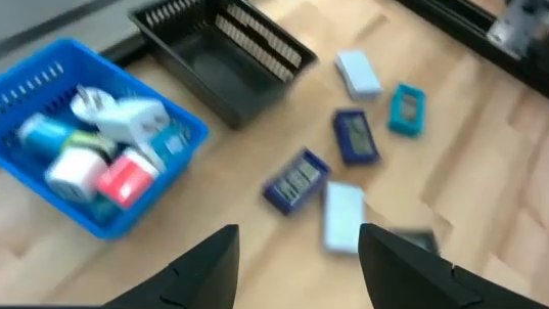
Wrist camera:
Straight-line range from the fingertips to the blue bin near [34, 89]: 0.273 metres.
In end-effector coordinates, the vertical delta from the gripper's pointing axis to the black bin near [238, 60] is 0.053 metres up.
Along the gripper's pointing direction, the black bin near [238, 60] lies ahead of the fingertips by 0.296 metres.
To be in line with the black bin near [238, 60], the fingertips should slide 0.048 metres to the left.
